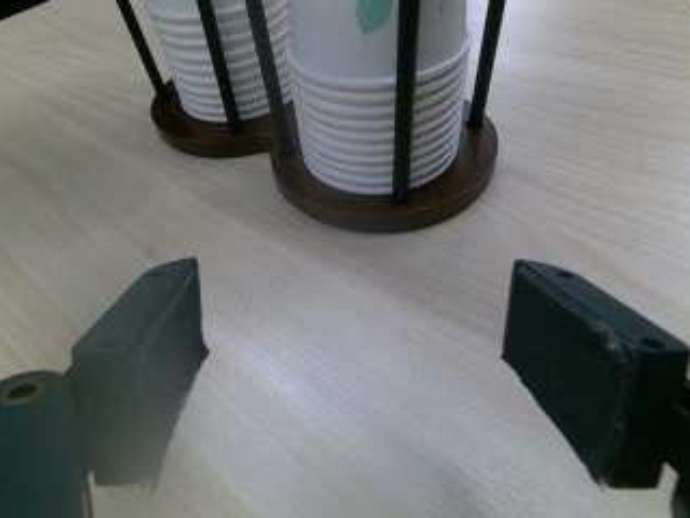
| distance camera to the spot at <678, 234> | 7.5 inches |
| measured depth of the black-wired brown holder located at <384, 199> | 7.7 inches |
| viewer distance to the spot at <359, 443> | 5.7 inches |
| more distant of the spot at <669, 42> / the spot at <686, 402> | the spot at <669, 42> |
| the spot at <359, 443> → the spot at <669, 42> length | 11.8 inches |
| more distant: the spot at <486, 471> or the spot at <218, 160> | the spot at <218, 160> |
